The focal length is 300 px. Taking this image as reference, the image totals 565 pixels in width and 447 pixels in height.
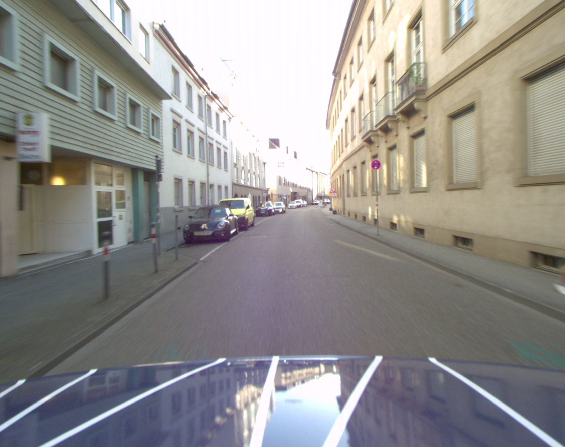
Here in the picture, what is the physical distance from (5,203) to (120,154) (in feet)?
14.4

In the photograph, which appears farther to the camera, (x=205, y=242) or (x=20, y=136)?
(x=205, y=242)

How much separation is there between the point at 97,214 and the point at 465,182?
11280 millimetres

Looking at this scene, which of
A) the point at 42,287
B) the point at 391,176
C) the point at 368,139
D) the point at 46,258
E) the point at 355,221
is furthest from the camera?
the point at 355,221

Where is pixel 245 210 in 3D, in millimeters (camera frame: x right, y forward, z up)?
(-2170, 17406, 799)

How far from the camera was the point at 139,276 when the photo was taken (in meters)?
7.17

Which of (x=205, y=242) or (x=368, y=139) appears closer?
(x=205, y=242)

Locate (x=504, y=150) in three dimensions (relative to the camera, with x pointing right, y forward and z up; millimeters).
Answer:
(4884, 6718, 1624)

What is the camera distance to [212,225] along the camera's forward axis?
12.0 metres

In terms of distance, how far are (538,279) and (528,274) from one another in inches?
10.0

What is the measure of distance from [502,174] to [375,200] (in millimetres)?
10565

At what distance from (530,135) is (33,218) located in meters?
12.6

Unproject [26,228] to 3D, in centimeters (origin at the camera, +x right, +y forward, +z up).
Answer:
(-729, 852, -11)

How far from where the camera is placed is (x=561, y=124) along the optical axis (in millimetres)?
5533

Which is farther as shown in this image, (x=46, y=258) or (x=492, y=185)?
(x=46, y=258)

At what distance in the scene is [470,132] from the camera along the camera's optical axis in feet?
26.9

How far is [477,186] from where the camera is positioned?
7.68 metres

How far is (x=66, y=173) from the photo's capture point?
8.87 meters

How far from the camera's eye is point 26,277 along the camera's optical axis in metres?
7.00

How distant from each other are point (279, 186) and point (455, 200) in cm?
5521

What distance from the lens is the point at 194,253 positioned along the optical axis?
10359 mm

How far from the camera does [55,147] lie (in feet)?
23.2

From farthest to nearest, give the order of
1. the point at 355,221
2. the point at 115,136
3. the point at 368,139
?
1. the point at 355,221
2. the point at 368,139
3. the point at 115,136
